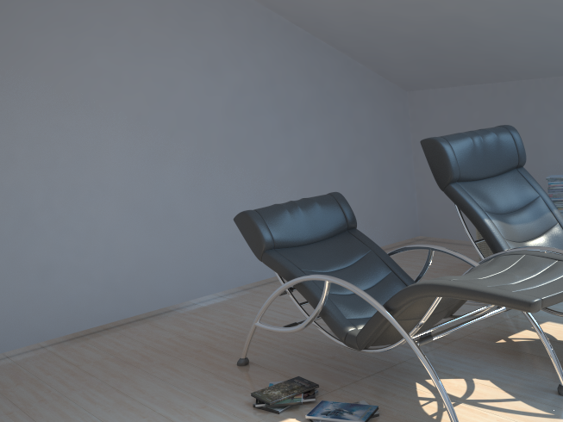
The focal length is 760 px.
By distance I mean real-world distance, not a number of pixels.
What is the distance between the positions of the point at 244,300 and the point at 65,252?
1.46 metres

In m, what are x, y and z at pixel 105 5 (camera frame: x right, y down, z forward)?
(-1.30, -1.52, 5.65)

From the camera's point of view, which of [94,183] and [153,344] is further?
[94,183]

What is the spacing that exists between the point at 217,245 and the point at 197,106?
3.78ft

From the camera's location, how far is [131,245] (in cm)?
588

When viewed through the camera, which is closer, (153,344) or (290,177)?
(153,344)

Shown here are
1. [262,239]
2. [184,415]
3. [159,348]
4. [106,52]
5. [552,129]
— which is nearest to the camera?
[184,415]

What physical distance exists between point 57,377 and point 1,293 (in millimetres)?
865

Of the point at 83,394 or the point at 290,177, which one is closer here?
the point at 83,394

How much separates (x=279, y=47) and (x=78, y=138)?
6.51ft

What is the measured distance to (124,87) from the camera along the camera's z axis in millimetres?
5768

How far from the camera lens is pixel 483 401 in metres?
3.74

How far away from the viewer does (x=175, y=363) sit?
4.83 metres

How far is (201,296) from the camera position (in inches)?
247

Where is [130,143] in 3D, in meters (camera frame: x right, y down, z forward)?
(-1.14, -0.51, 5.82)

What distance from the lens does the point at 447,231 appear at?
7416mm

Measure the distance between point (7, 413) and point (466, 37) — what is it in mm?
4195

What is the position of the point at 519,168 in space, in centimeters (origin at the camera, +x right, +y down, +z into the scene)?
(150, -27, 479)

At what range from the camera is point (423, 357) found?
337cm

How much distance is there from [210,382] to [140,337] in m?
1.22

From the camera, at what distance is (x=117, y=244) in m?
5.81

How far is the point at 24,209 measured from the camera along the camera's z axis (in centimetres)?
538

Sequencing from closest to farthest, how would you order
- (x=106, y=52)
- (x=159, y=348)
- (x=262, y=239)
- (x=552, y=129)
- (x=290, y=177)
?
(x=262, y=239)
(x=159, y=348)
(x=106, y=52)
(x=552, y=129)
(x=290, y=177)
